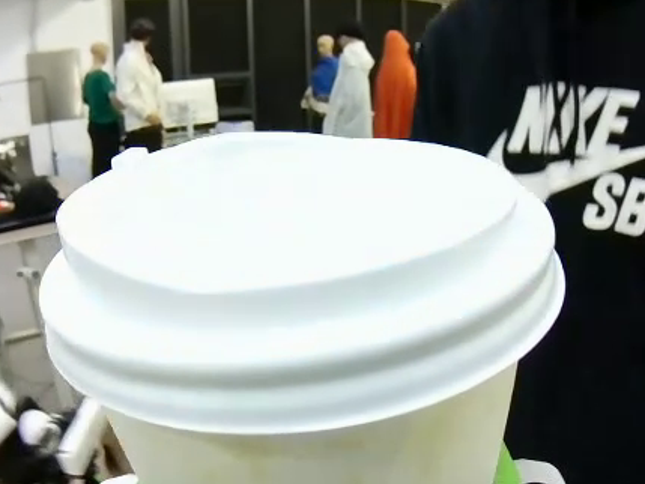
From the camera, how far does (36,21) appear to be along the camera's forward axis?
539.2cm

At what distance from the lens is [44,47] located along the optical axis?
18.112 ft

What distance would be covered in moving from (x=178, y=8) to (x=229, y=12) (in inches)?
26.70

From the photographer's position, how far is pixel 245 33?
6.718 m

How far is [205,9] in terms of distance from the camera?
250.42 inches

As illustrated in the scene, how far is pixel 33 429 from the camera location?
1.320 feet

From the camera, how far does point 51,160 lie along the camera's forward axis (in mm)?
5787

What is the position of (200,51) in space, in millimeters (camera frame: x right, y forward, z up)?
(-1497, 6494, 2405)

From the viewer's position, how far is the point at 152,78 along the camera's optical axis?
4.055m

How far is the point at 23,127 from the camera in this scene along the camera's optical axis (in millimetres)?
5619

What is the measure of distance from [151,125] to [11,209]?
2227 mm

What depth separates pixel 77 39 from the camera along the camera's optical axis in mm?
5712

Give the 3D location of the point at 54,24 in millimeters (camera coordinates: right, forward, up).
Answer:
(-3062, 5516, 2591)

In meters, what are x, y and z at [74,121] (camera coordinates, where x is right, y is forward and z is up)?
(-2.876, 5.868, 1.460)
